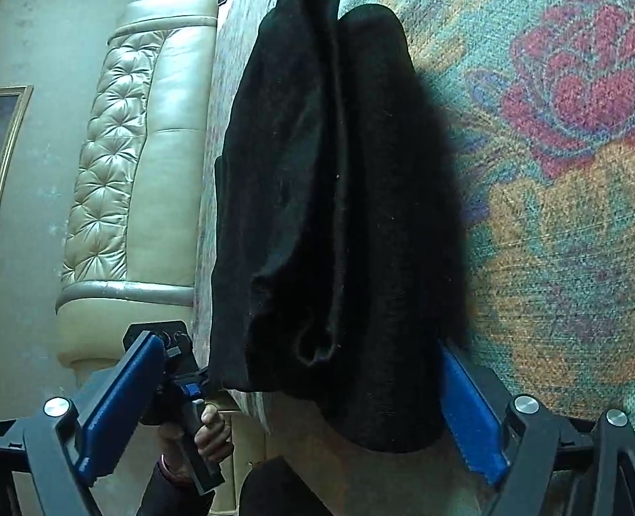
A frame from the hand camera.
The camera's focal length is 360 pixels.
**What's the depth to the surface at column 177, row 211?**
about 133.6 centimetres

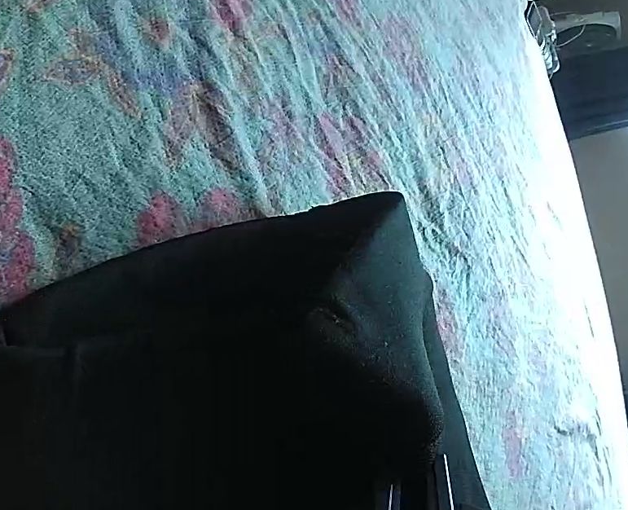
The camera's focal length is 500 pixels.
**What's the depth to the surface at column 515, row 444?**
about 40.6 centimetres

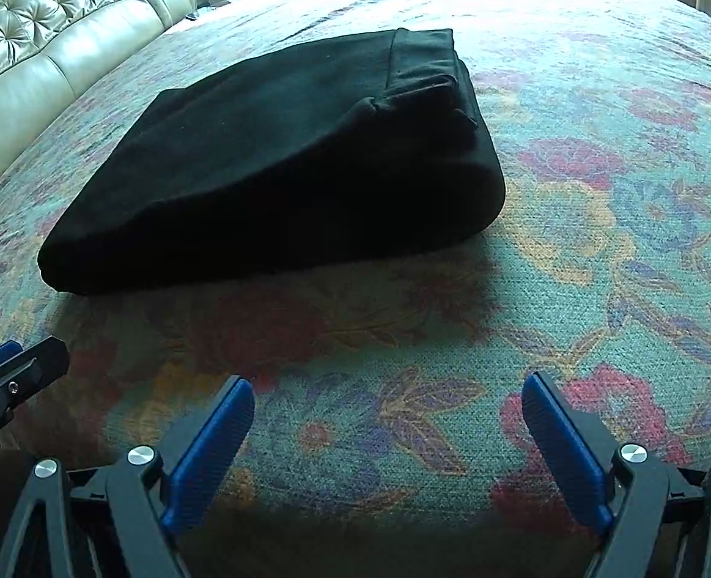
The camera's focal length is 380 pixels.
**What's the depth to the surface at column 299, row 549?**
about 11.5 centimetres

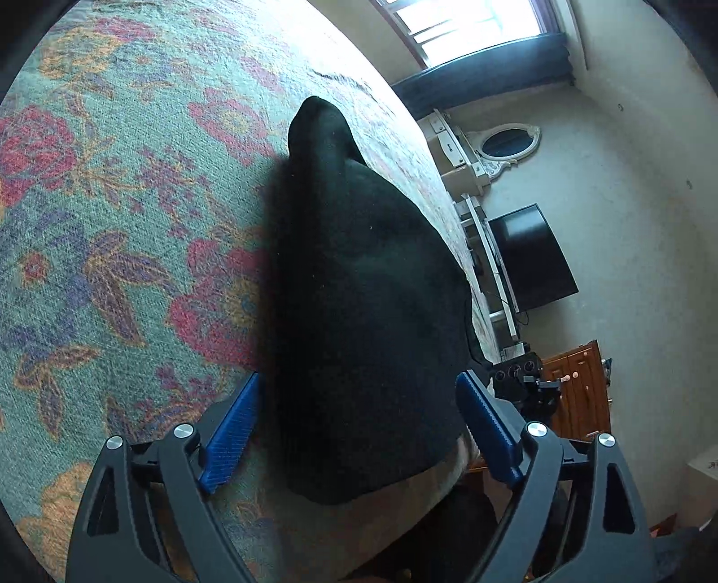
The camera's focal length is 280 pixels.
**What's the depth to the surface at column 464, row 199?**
about 218.8 centimetres

